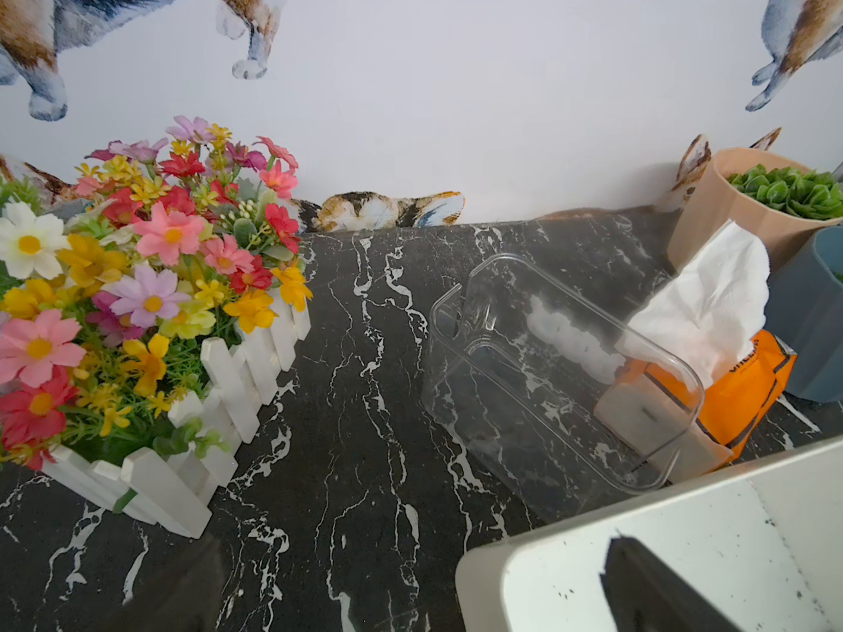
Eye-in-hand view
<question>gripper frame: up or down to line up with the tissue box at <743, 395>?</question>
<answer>down</answer>
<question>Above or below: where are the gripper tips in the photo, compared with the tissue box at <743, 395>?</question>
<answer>below</answer>
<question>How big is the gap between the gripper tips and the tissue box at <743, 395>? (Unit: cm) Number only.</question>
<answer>34.3</answer>
